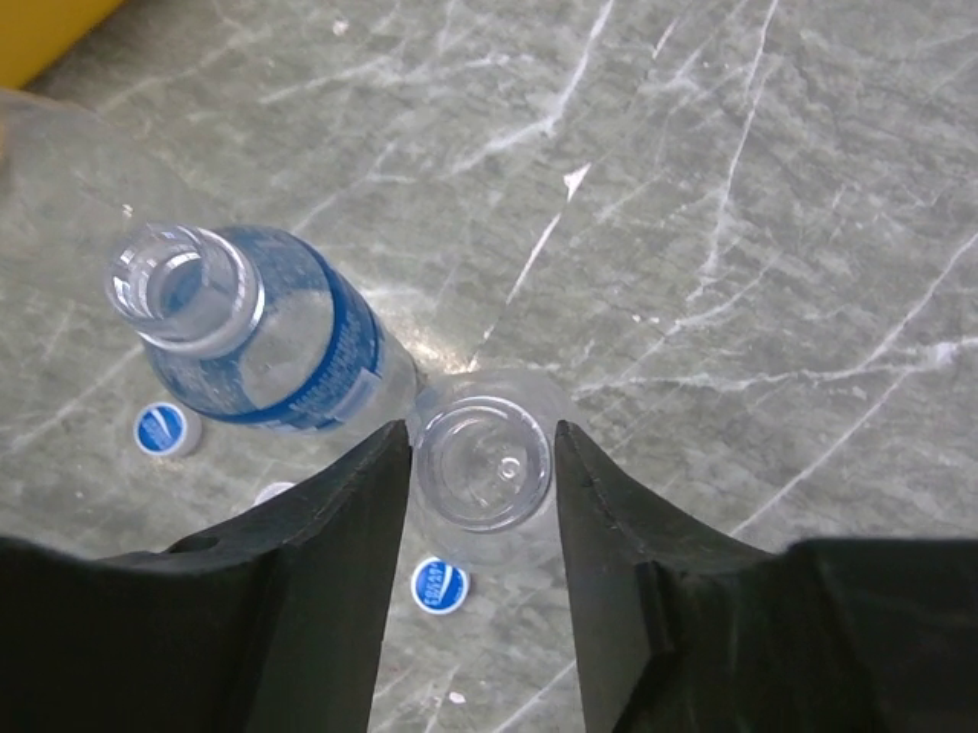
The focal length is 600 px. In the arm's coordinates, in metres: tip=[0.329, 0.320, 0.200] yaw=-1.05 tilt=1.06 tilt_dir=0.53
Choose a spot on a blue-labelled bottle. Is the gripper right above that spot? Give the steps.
Blue-labelled bottle: at (260, 336)
Where the gripper would land: (499, 459)
Offset right in the picture ≈ -0.060 m
Offset up in the picture ≈ 0.026 m
Picture right, in the arm's axes = (cos(yaw), sin(yaw)) = (cos(-1.05), sin(-1.05)) = (0.498, -0.867)
Picture up, in the arm's axes = (-sin(yaw), cos(yaw)) = (0.867, 0.498)
Move = offset right × picture right + offset up × picture up = -0.060 × (0.498, -0.867) + 0.026 × (0.867, 0.498) = (-0.007, 0.065) m
Goal = tip + move = (0.329, 0.320) + (-0.007, 0.065) = (0.322, 0.385) m
Distance to move = √((-0.007)² + 0.065²) = 0.065 m
Lined up (within 0.02 m)? 0.065 ≥ 0.02, so no
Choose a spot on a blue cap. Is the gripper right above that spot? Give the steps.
Blue cap: at (439, 587)
Where the gripper would land: (499, 459)
Offset right in the picture ≈ -0.030 m
Offset up in the picture ≈ -0.067 m
Picture right, in the arm's axes = (cos(yaw), sin(yaw)) = (cos(-1.05), sin(-1.05)) = (0.498, -0.867)
Picture up, in the arm's axes = (-sin(yaw), cos(yaw)) = (0.867, 0.498)
Move = offset right × picture right + offset up × picture up = -0.030 × (0.498, -0.867) + (-0.067) × (0.867, 0.498) = (-0.073, -0.007) m
Goal = tip + move = (0.329, 0.320) + (-0.073, -0.007) = (0.256, 0.313) m
Distance to move = √((-0.073)² + (-0.007)²) = 0.073 m
Lined up (within 0.02 m)? 0.073 ≥ 0.02, so no
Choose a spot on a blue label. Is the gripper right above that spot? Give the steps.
Blue label: at (314, 316)
Where the gripper would land: (499, 459)
Offset right in the picture ≈ -0.049 m
Offset up in the picture ≈ 0.035 m
Picture right, in the arm's axes = (cos(yaw), sin(yaw)) = (cos(-1.05), sin(-1.05)) = (0.498, -0.867)
Picture up, in the arm's axes = (-sin(yaw), cos(yaw)) = (0.867, 0.498)
Move = offset right × picture right + offset up × picture up = -0.049 × (0.498, -0.867) + 0.035 × (0.867, 0.498) = (0.006, 0.060) m
Goal = tip + move = (0.329, 0.320) + (0.006, 0.060) = (0.335, 0.380) m
Distance to move = √(0.006² + 0.060²) = 0.060 m
Lined up (within 0.02 m)? 0.060 ≥ 0.02, so no
